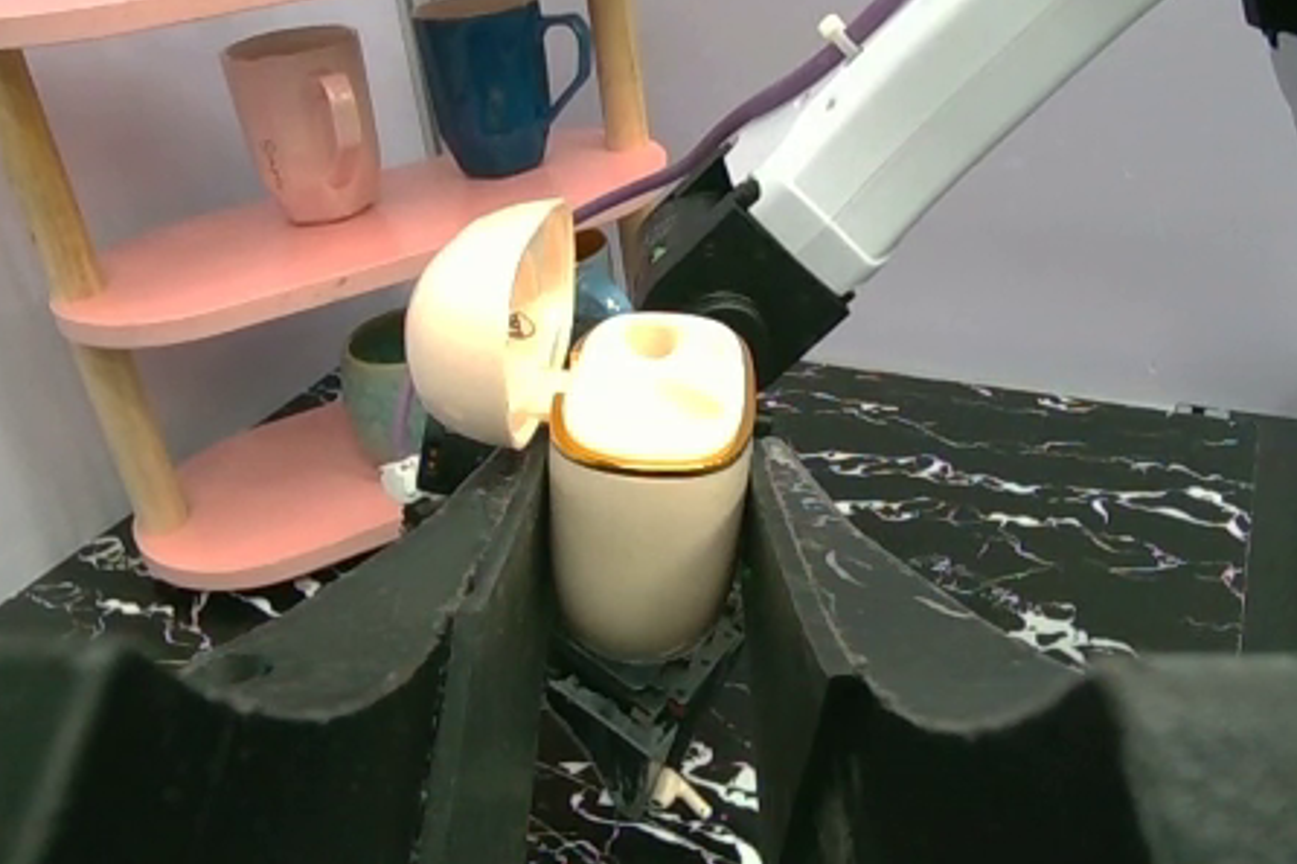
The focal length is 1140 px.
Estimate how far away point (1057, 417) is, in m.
0.783
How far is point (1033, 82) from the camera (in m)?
0.368
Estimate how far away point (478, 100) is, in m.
0.733
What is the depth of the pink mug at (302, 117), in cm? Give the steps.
Actual size ≈ 11.9 cm
Opposite edges: (287, 29), (321, 221)
Apparent size = √((321 - 287)² + (221 - 29)²) = 195 px
Distance from the camera = focal length · actual size / apparent size = 1140 · 11.9 / 195 = 69.6 cm
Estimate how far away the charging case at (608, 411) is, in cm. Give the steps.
Actual size ≈ 5.1 cm
Opposite edges: (483, 220), (726, 592)
Apparent size = √((726 - 483)² + (592 - 220)²) = 444 px
Distance from the camera = focal length · actual size / apparent size = 1140 · 5.1 / 444 = 13.1 cm
